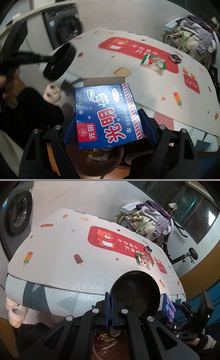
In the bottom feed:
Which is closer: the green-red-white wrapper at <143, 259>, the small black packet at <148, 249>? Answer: The green-red-white wrapper is in front.
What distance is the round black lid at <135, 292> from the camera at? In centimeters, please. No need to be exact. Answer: Its depth is about 14 centimeters.
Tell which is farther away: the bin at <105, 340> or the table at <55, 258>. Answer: The more distant is the bin.
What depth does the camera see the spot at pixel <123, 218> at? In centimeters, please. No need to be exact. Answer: 95 centimeters.
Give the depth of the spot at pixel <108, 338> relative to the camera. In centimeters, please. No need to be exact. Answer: Roughly 39 centimeters.
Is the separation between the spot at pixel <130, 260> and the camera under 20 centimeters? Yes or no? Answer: no
